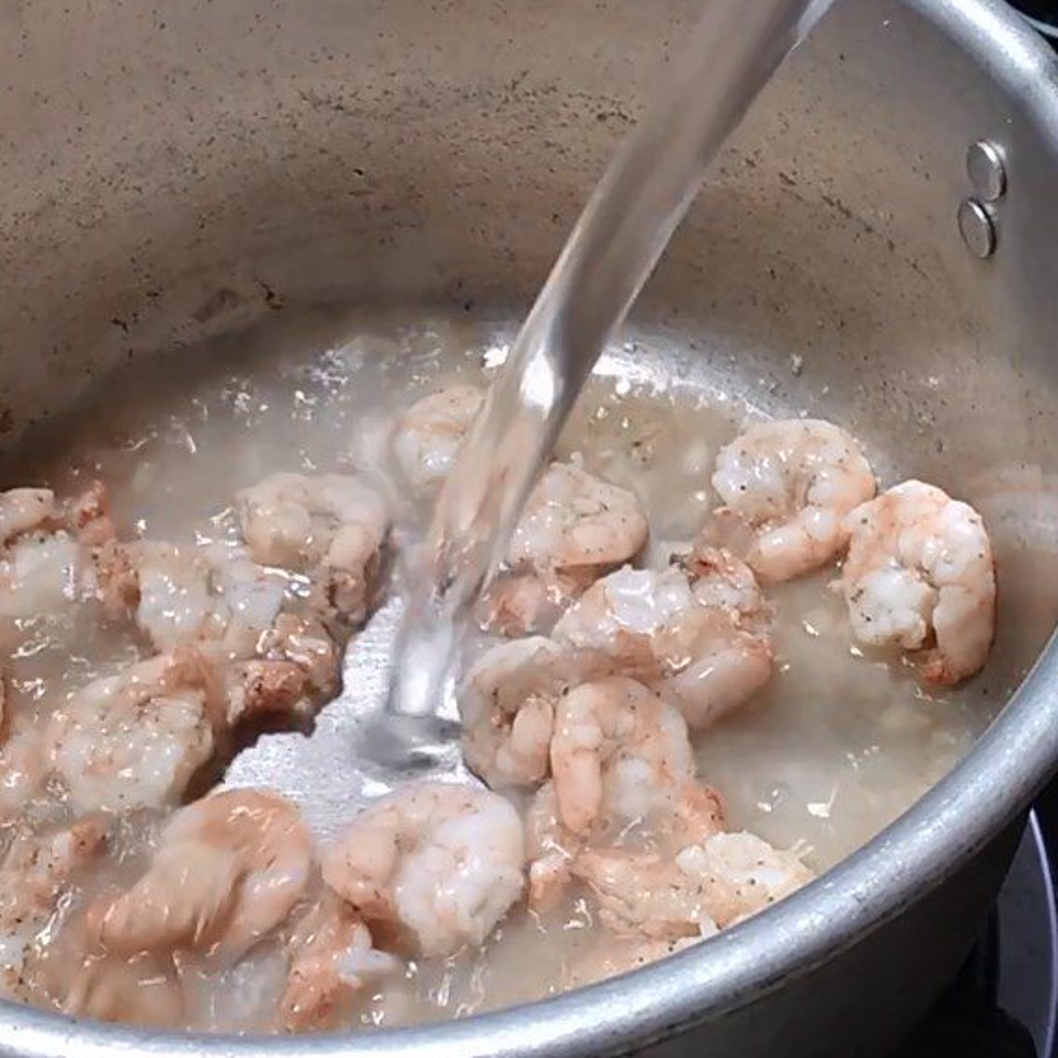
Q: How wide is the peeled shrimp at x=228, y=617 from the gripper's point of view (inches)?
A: About 0.8in
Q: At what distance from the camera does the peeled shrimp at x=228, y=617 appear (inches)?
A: About 23.4in
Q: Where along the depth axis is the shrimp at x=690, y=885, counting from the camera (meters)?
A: About 0.523m
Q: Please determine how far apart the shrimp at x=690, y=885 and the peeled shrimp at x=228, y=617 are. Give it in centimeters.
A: About 12.1cm
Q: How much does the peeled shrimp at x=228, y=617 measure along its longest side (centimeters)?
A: About 5.3cm
